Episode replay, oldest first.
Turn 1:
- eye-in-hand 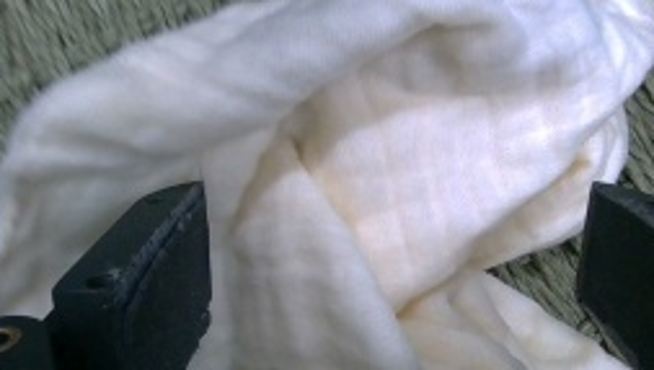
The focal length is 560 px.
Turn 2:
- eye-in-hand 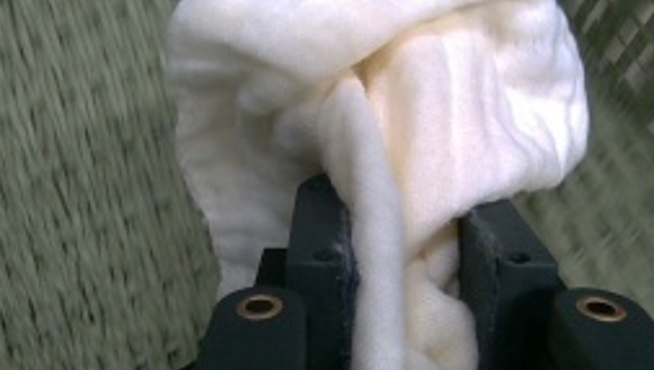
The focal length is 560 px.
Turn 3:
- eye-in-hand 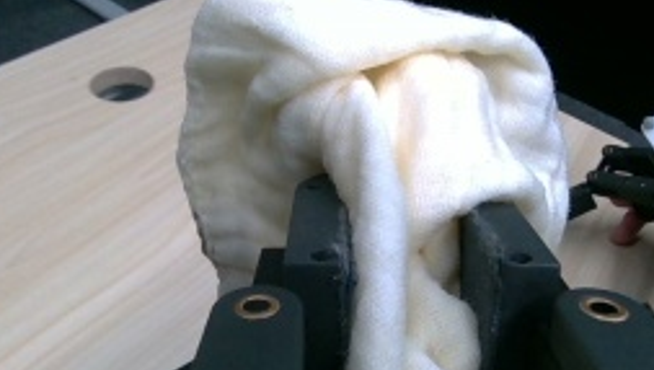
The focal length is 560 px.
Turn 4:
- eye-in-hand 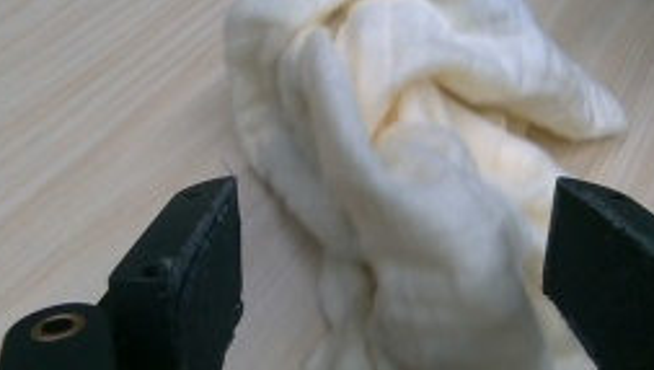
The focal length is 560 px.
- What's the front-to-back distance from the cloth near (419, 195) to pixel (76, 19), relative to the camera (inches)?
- 4.4 in
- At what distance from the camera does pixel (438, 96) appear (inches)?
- 6.5 in
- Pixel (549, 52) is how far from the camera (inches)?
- 6.9 in
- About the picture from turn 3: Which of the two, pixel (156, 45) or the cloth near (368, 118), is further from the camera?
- pixel (156, 45)
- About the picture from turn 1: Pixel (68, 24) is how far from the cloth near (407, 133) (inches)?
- 4.4 in
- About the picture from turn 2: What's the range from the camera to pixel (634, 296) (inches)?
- 7.0 in
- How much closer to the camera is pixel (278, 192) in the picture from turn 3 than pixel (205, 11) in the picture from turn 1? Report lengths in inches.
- 2.0 in
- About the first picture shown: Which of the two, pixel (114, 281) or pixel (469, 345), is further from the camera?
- pixel (469, 345)
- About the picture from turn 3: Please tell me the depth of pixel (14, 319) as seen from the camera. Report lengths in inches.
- 12.2 in
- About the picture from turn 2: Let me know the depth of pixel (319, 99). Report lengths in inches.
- 3.7 in
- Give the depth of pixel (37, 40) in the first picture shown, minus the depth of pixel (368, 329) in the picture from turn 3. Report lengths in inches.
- 3.4 in
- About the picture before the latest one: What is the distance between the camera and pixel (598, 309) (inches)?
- 2.8 in
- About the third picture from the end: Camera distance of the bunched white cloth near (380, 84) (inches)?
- 3.7 in
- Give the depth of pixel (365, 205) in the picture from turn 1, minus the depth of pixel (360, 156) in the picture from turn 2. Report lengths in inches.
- 1.1 in
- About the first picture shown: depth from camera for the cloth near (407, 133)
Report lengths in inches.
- 4.4 in
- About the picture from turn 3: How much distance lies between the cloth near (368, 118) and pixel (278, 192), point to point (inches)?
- 1.2 in
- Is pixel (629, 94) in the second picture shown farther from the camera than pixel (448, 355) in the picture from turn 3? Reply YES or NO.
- YES
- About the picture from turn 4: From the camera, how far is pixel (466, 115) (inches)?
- 6.7 in
